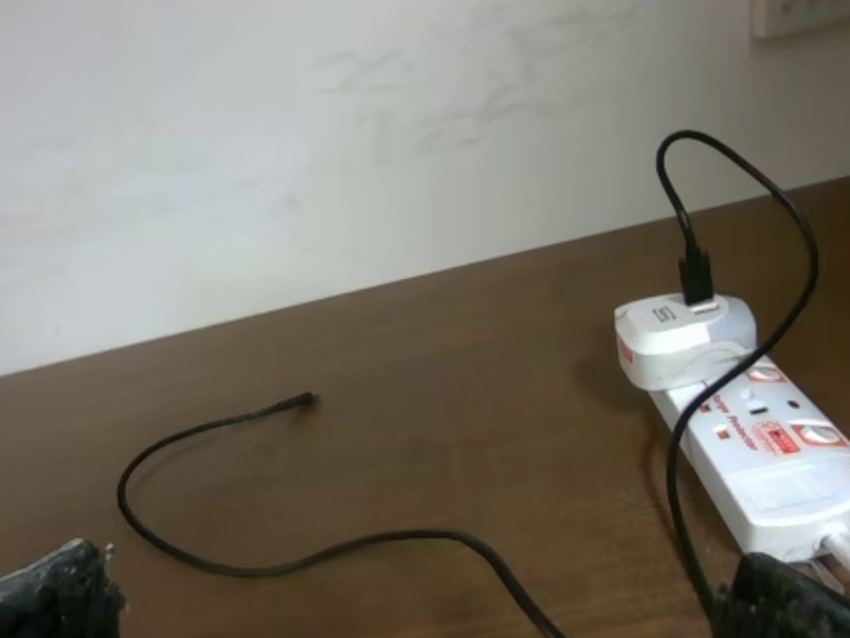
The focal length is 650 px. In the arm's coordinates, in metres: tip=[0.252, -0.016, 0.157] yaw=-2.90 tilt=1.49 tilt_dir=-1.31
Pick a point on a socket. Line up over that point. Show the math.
Socket: at (769, 455)
Spot straight below the gripper: below the image
Gap right in the image ≈ 0.126 m
Gap up in the image ≈ 0.167 m
Image right, in the arm's axes = (cos(yaw), sin(yaw)) = (cos(-2.90), sin(-2.90)) = (-0.971, -0.239)
Image up, in the arm's axes = (-sin(yaw), cos(yaw)) = (0.239, -0.971)
Move = gap right × image right + gap up × image up = 0.126 × (-0.971, -0.239) + 0.167 × (0.239, -0.971) = (-0.082, -0.192) m
Goal = tip + move = (0.252, -0.016) + (-0.082, -0.192) = (0.170, -0.208) m
Distance to move = √((-0.082)² + (-0.192)²) = 0.209 m
Lined up to begin with (within 0.02 m)? 0.209 ≥ 0.02, so no
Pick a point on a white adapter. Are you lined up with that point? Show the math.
White adapter: at (679, 333)
Spot straight below the gripper: below the image
Gap right in the image ≈ 0.109 m
Gap up in the image ≈ 0.235 m
Image right, in the arm's axes = (cos(yaw), sin(yaw)) = (cos(-2.90), sin(-2.90)) = (-0.971, -0.239)
Image up, in the arm's axes = (-sin(yaw), cos(yaw)) = (0.239, -0.971)
Move = gap right × image right + gap up × image up = 0.109 × (-0.971, -0.239) + 0.235 × (0.239, -0.971) = (-0.050, -0.254) m
Goal = tip + move = (0.252, -0.016) + (-0.050, -0.254) = (0.202, -0.270) m
Distance to move = √((-0.050)² + (-0.254)²) = 0.259 m
Lined up (within 0.02 m)? 0.259 ≥ 0.02, so no
